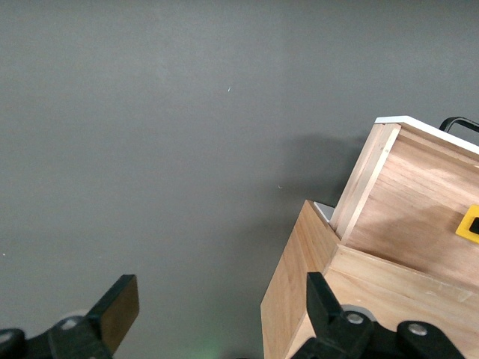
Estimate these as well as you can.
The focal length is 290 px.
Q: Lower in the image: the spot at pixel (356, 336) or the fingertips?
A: the spot at pixel (356, 336)
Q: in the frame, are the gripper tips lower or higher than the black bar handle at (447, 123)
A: lower
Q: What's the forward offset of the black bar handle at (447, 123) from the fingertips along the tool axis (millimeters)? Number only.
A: 235
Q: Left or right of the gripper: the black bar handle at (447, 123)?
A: right
